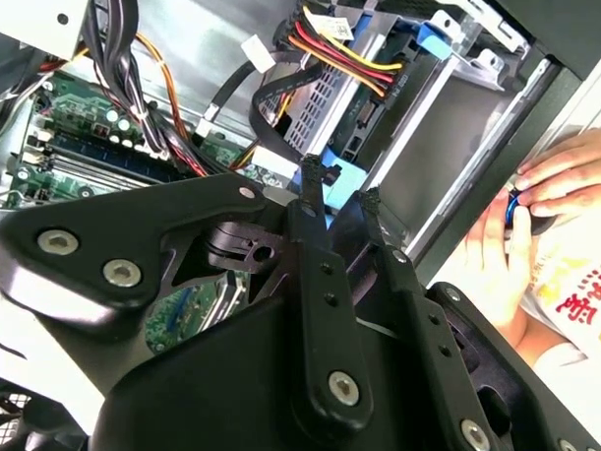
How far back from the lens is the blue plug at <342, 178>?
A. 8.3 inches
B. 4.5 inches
A
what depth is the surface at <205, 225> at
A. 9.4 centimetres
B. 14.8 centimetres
A
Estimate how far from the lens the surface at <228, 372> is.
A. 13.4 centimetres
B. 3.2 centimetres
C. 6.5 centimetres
C
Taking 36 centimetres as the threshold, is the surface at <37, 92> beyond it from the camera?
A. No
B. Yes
A
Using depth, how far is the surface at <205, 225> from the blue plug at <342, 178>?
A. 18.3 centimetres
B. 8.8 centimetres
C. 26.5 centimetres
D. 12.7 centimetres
D
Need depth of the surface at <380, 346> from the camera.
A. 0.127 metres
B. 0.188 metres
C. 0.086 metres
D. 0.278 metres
C
